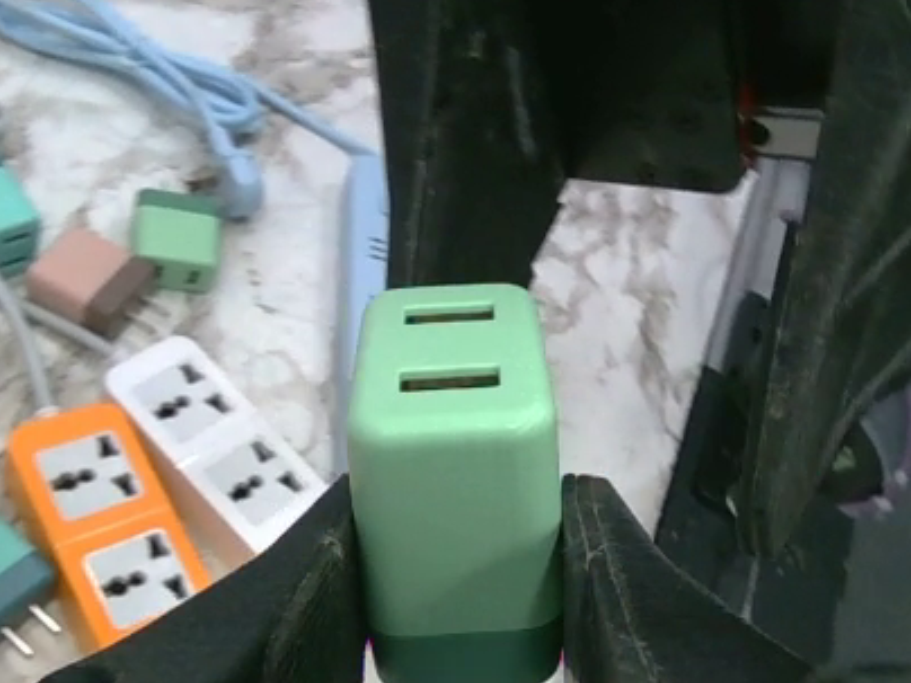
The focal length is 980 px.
Judging by the image, how wide do you think the brown adapter at x=89, y=278 is? (Unit: mm) Answer: 47 millimeters
Of the brown adapter at x=89, y=278 and the green adapter at x=452, y=397, which one is farther from the camera? Answer: the brown adapter
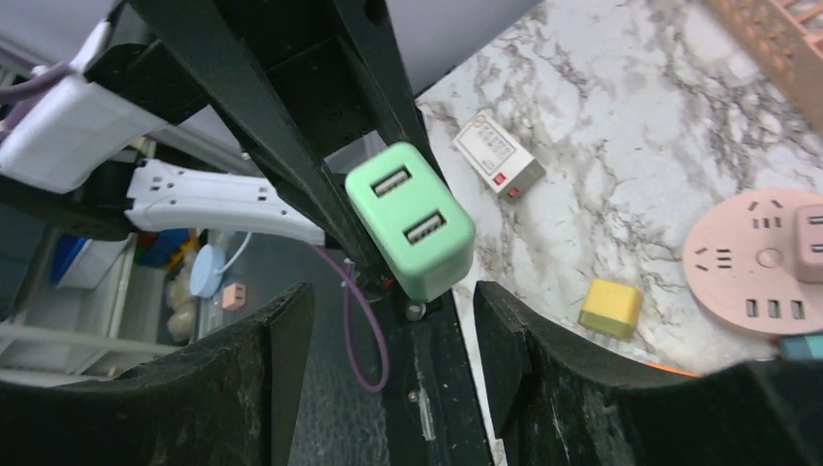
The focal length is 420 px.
Judging by the image, how wide do you think the teal plug at x=418, y=223 is? (Unit: mm) Answer: 26 millimeters
Of the round pink socket hub and the teal plug at x=418, y=223, which one is farther from the camera? Answer: the round pink socket hub
